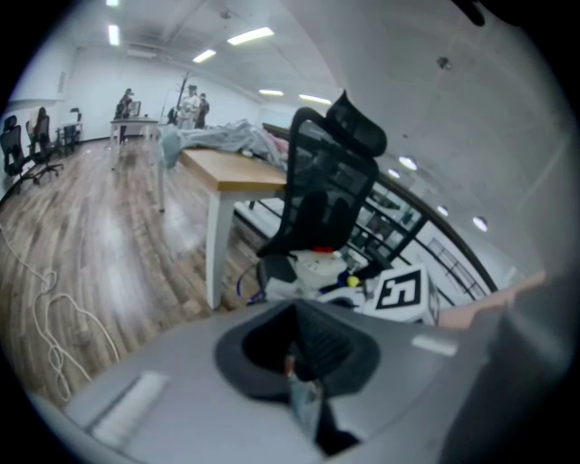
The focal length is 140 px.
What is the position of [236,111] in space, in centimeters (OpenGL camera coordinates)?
(-207.7, 465.6, -403.3)

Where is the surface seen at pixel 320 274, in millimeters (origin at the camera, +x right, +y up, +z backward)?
(105, -149, -466)

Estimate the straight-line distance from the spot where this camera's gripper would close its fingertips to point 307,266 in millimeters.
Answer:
380

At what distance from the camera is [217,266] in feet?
1.500

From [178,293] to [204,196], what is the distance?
129.3 centimetres

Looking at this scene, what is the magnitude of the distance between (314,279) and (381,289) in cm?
36.3

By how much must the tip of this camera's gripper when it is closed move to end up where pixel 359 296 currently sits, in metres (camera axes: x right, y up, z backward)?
(0.097, -0.046, -0.075)

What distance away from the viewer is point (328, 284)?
55.0 cm

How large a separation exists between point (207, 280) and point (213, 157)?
495 millimetres

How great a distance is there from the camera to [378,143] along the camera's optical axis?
1.599 feet

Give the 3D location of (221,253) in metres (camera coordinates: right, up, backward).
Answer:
(-0.234, -0.071, -0.428)

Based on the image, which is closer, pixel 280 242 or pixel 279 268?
pixel 279 268

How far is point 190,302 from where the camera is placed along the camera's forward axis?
0.630 meters

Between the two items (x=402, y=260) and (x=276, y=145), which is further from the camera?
(x=402, y=260)

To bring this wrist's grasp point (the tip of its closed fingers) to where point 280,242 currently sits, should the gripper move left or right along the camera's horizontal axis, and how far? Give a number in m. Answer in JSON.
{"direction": "left", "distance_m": 0.046}

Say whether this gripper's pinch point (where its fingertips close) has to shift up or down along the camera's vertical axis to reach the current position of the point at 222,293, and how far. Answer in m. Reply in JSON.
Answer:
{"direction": "down", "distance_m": 0.332}

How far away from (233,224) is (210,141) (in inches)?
38.62

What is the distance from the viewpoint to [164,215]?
101.4cm

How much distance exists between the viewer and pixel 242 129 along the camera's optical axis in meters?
0.570

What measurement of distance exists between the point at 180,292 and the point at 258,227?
2.925 feet

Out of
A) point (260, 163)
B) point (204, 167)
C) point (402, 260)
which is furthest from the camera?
point (402, 260)

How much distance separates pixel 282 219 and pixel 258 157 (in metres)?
0.400

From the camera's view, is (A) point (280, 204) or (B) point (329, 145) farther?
(A) point (280, 204)

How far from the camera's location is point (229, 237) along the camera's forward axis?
46.72 inches

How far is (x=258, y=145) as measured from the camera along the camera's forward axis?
23.11 inches

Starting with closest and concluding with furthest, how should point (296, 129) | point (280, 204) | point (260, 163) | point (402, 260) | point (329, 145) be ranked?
point (296, 129) < point (329, 145) < point (260, 163) < point (402, 260) < point (280, 204)

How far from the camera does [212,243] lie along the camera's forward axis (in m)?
0.384
